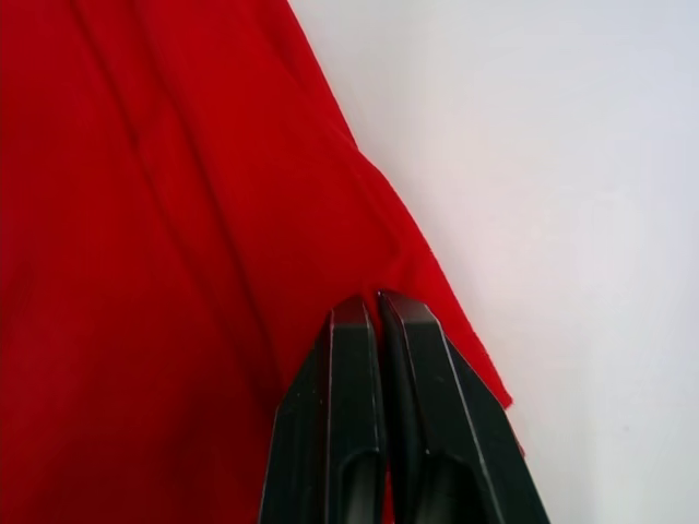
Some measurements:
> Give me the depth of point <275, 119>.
12.6 cm
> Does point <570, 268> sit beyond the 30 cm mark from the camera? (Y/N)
N
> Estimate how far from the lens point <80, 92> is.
13.2 cm
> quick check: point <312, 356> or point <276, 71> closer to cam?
point <312, 356>
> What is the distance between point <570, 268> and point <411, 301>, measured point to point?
6.8 cm
